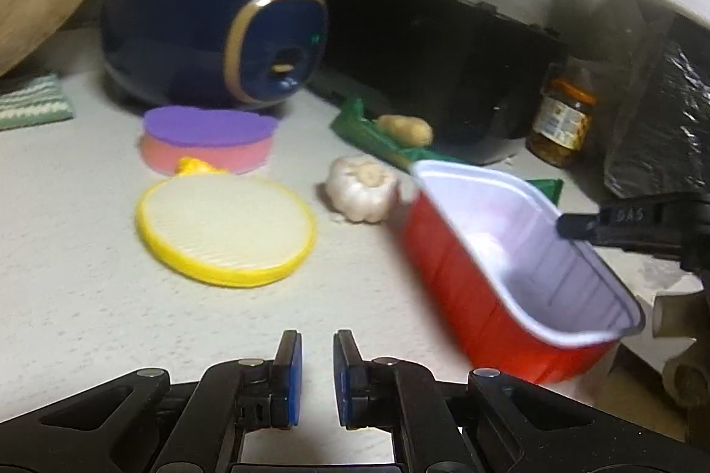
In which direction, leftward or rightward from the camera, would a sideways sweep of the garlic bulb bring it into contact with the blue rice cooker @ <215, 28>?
Leftward
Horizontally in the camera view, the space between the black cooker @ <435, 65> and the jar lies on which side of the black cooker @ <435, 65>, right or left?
Right
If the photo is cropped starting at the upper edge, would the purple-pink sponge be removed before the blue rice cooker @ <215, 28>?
No
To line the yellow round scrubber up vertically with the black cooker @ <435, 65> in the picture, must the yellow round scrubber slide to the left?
No
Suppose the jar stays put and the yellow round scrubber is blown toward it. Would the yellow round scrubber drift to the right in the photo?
Yes
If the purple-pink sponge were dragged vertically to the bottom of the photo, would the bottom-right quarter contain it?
No
